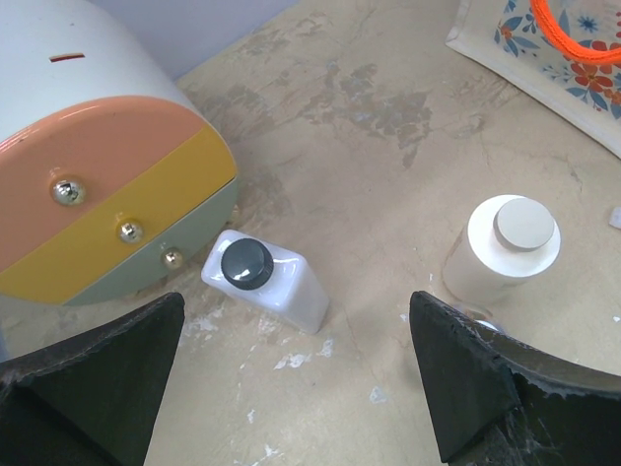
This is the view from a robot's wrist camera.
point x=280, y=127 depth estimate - 21 inches.
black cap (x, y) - x=246, y=263
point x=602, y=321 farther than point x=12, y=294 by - 2 inches.
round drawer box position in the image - x=95, y=175
